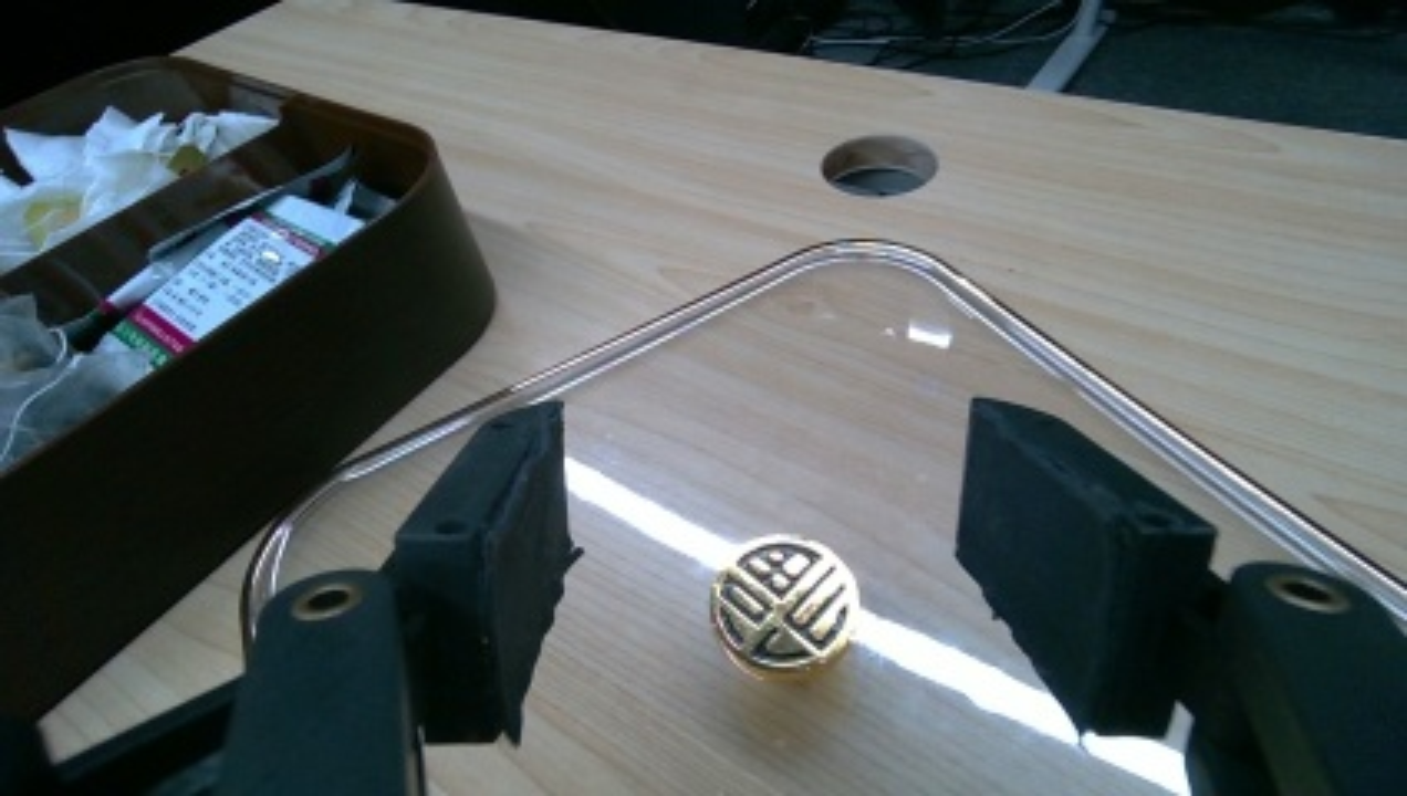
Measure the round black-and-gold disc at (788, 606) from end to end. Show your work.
Physical span ≈ 3.2 cm
Edges: (711, 606), (857, 606)
Span in pixels = 857 − 711 = 146 px
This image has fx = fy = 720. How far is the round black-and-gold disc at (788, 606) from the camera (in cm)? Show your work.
Distance = focal length × physical span / span in pixels = 720 × 3.2 / 146 = 15.8 cm
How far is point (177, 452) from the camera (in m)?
0.20
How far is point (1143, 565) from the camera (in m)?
0.07
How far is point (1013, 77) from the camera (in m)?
1.60
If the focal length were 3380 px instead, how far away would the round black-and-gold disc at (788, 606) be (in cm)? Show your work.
Distance = focal length × physical span / span in pixels = 3380 × 3.2 / 146 = 74.1 cm
